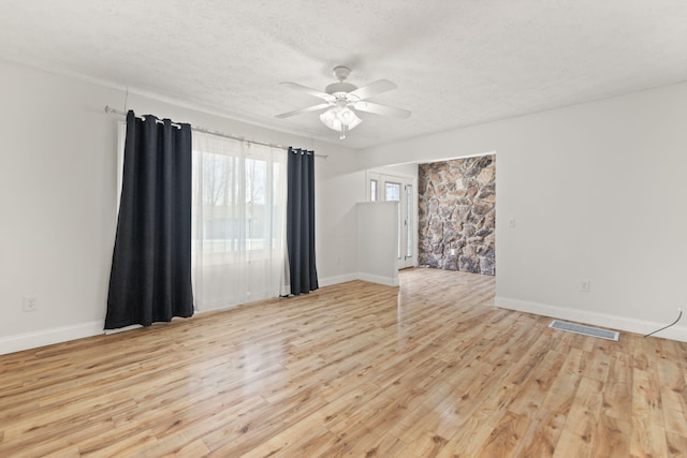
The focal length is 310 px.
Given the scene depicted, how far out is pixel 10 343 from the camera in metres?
2.72

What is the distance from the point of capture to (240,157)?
4152 millimetres

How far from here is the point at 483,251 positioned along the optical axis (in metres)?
6.71

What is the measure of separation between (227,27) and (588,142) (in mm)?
3893

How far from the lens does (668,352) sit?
9.18 ft

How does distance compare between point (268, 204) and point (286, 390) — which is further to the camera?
point (268, 204)

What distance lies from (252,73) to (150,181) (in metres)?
1.56

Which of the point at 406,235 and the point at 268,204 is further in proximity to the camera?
the point at 406,235

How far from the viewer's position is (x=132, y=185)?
324 centimetres

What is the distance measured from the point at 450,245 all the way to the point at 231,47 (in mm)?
6053

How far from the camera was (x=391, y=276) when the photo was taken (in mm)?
5535

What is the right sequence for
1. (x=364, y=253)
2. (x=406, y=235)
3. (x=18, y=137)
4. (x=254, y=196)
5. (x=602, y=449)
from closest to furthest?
(x=602, y=449) < (x=18, y=137) < (x=254, y=196) < (x=364, y=253) < (x=406, y=235)

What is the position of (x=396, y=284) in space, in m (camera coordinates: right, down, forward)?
(0.93, 0.98, 5.50)

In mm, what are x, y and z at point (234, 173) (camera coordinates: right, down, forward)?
(-1415, -725, 4082)

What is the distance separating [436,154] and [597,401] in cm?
365

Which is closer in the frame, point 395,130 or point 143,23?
point 143,23

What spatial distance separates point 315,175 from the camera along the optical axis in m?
5.25

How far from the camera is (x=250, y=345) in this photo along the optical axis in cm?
291

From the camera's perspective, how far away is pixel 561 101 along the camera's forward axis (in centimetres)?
357

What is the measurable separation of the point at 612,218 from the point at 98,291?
5484mm

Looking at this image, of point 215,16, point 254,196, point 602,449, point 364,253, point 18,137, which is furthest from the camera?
point 364,253

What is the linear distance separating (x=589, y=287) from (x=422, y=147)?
2.92m

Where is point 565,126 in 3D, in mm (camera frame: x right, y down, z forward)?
(2632, -1224, 3732)
